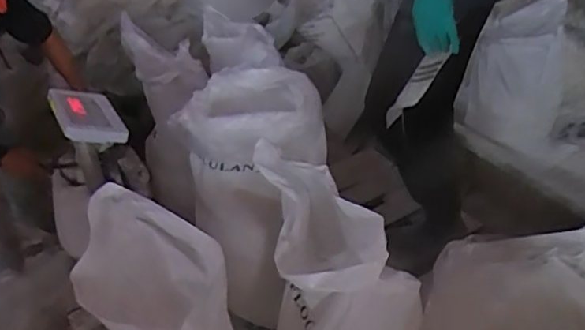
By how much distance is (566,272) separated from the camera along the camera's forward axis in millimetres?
1101

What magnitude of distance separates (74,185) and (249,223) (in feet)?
2.78

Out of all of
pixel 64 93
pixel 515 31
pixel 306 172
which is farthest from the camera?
pixel 515 31

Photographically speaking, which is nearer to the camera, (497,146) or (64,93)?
(64,93)

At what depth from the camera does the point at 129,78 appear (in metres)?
2.72

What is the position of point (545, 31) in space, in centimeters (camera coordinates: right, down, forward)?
(72.7, -38.4, 173.2)

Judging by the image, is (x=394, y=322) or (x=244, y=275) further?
(x=244, y=275)

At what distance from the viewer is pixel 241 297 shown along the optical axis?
143.8 cm

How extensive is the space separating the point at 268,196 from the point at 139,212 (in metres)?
0.34

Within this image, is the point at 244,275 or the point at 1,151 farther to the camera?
the point at 1,151

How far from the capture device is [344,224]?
3.321 ft

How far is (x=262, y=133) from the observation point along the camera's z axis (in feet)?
3.94

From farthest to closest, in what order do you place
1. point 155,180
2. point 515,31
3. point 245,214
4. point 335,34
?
point 335,34 > point 155,180 > point 515,31 > point 245,214

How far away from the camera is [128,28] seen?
2.01 meters

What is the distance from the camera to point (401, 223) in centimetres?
182.6

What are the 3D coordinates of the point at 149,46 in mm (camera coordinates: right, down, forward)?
(-481, -399, 2025)

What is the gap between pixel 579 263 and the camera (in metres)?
1.17

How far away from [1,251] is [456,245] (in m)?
1.64

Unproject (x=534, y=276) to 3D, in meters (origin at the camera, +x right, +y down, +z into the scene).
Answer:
(0.448, 0.207, 1.113)

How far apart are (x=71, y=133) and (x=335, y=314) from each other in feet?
1.88

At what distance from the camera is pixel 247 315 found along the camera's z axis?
4.730ft

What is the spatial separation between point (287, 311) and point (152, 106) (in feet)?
3.59

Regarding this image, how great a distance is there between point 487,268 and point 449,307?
0.443 feet
